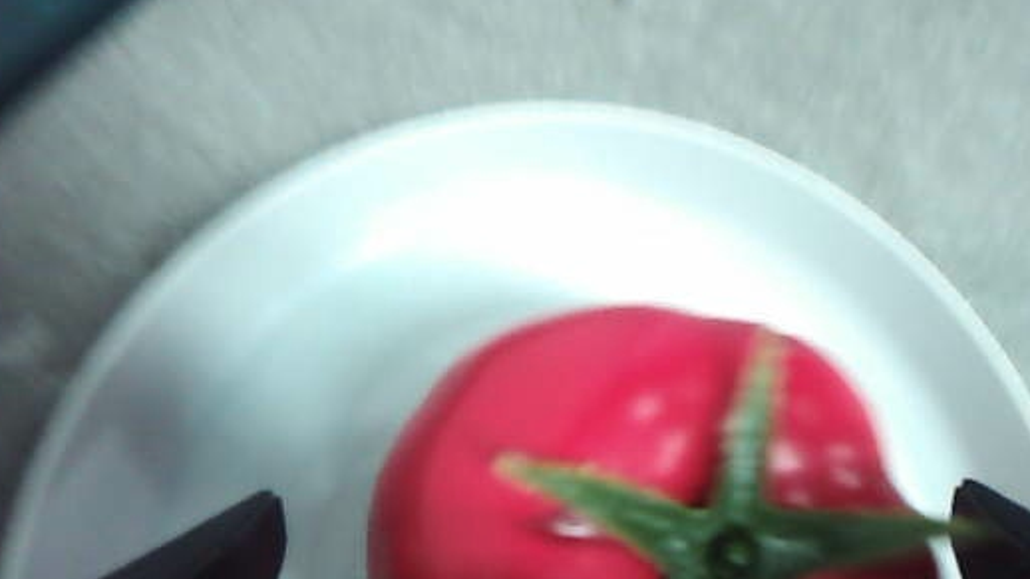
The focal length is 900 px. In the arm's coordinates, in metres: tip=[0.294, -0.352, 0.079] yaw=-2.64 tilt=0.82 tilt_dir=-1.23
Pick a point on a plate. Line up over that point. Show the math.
Plate: pixel (269, 363)
Spot straight below the gripper: (628, 510)
Gap right in the image ≈ -0.060 m
Gap up in the image ≈ 0.035 m
Image right, in the arm's axes = (cos(yaw), sin(yaw)) = (cos(-2.64), sin(-2.64)) = (-0.877, -0.481)
Image up, in the arm's axes = (-sin(yaw), cos(yaw)) = (0.481, -0.877)
Move = gap right × image right + gap up × image up = -0.060 × (-0.877, -0.481) + 0.035 × (0.481, -0.877) = (0.069, -0.002) m
Goal = tip + move = (0.294, -0.352) + (0.069, -0.002) = (0.363, -0.354) m
Distance to move = √(0.069² + (-0.002)²) = 0.069 m
Lined up to begin with (within 0.02 m)? 0.069 ≥ 0.02, so no
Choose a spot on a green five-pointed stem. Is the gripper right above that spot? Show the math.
Green five-pointed stem: pixel (732, 556)
Spot straight below the gripper: (628, 510)
Gap right in the image ≈ 0.009 m
Gap up in the image ≈ -0.008 m
Image right, in the arm's axes = (cos(yaw), sin(yaw)) = (cos(-2.64), sin(-2.64)) = (-0.877, -0.481)
Image up, in the arm's axes = (-sin(yaw), cos(yaw)) = (0.481, -0.877)
Move = gap right × image right + gap up × image up = 0.009 × (-0.877, -0.481) + (-0.008) × (0.481, -0.877) = (-0.012, 0.003) m
Goal = tip + move = (0.294, -0.352) + (-0.012, 0.003) = (0.282, -0.349) m
Distance to move = √((-0.012)² + 0.003²) = 0.012 m
Lined up (within 0.02 m)? 0.012 < 0.02, so yes
